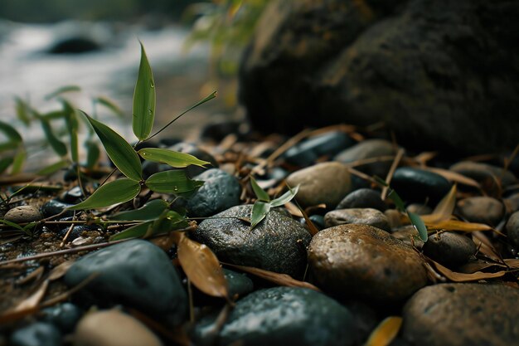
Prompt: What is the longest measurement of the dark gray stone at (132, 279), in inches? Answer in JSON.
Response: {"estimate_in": 3.1}

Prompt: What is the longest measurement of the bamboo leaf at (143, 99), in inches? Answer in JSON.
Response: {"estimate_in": 3.1}

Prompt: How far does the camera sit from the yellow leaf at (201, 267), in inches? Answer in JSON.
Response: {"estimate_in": 15.4}

